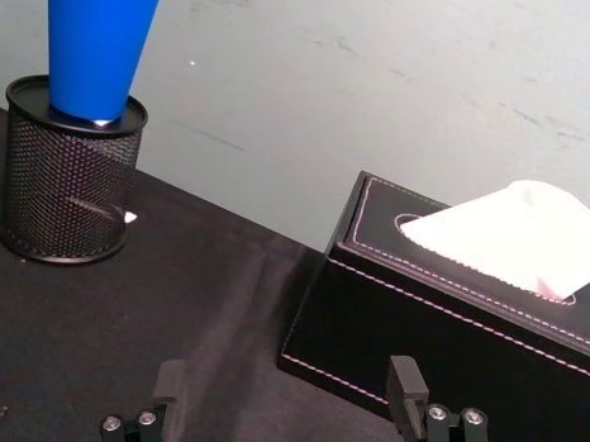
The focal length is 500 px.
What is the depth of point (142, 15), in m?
0.271
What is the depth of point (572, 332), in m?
0.259
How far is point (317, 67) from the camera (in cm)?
63.7
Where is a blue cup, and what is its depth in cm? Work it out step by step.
Position in the image: (101, 3)
Edges: (49, 27), (140, 55)
Apparent size = sqrt((140 - 49)^2 + (55 - 27)^2) = 95 px
Actual size ≈ 5.0 cm
Distance from the camera = focal length * actual size / apparent size = 500 * 5.0 / 95 = 26.3 cm
